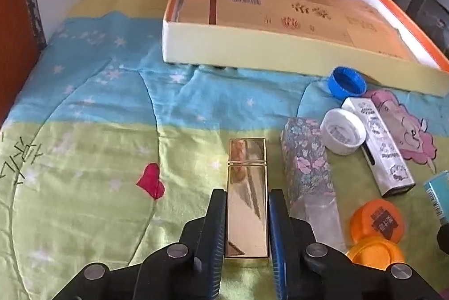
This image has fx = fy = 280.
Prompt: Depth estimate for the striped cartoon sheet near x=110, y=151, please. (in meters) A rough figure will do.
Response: 0.13 meters from the camera.

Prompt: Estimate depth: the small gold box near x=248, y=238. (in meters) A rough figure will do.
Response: About 0.10 meters.

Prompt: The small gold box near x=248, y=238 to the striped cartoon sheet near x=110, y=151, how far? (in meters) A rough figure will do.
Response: Just about 0.09 meters.

